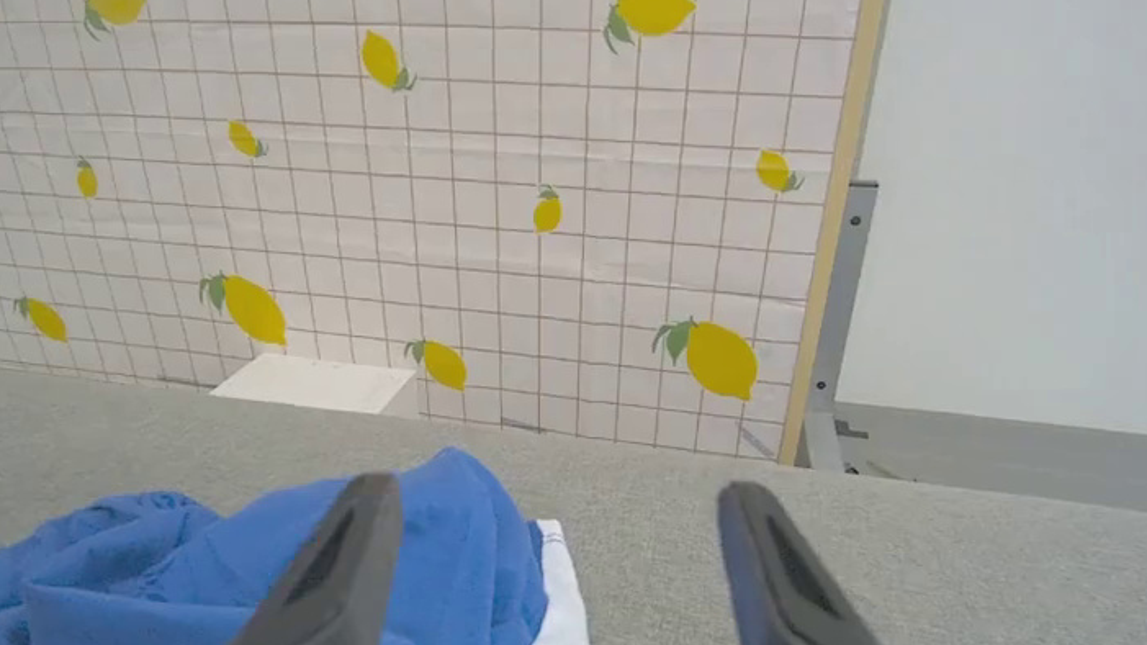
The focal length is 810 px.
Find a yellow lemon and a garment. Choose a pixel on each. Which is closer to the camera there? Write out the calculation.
Yellow lemon: at (722, 357), depth ≈ 91.7 cm
Garment: at (82, 627), depth ≈ 21.0 cm
Comparison: 21.0 < 91.7
Closer: garment
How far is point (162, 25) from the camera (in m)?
0.897
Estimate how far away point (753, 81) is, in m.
0.779
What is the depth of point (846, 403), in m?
1.093
